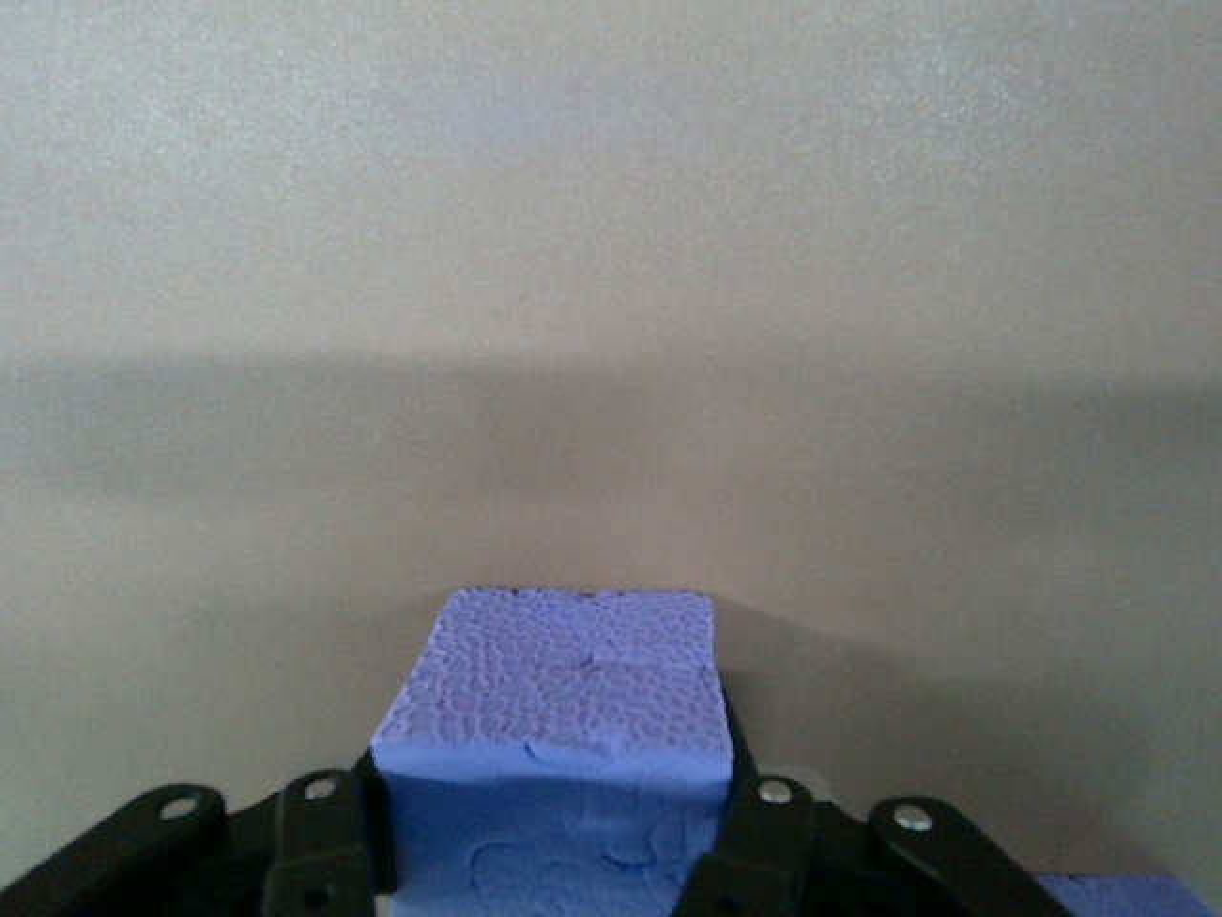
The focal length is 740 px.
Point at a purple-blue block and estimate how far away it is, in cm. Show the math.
Location: (554, 753)
Edge pixels: (373, 753), (732, 753)
Size in pixels = 732 - 373 = 359 px
Physical size: about 5.4 cm
Depth = focal length * physical size / size in pixels = 740 * 5.4 / 359 = 11.1 cm
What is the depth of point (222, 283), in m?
0.152
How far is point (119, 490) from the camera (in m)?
0.166
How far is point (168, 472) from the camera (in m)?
0.164
